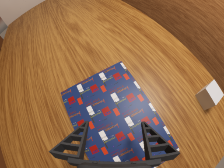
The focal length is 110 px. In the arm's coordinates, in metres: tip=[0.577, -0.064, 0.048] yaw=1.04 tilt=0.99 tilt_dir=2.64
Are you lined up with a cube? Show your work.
Cube: at (209, 95)
Spot straight below the gripper: (116, 126)
Error right in the image ≈ 0.206 m
Error up in the image ≈ 0.043 m
Image right, in the arm's axes = (cos(yaw), sin(yaw)) = (cos(1.04), sin(1.04)) = (0.506, 0.862)
Image up, in the arm's axes = (-sin(yaw), cos(yaw)) = (-0.862, 0.506)
Move = error right * image right + error up * image up = 0.206 * (0.506, 0.862) + 0.043 * (-0.862, 0.506) = (0.067, 0.199) m
New position = tip + move = (0.577, -0.064) + (0.067, 0.199) = (0.644, 0.135) m
Distance to move = sqrt(0.067^2 + 0.199^2) = 0.210 m
Lined up (within 0.02 m)? 0.210 >= 0.02, so no
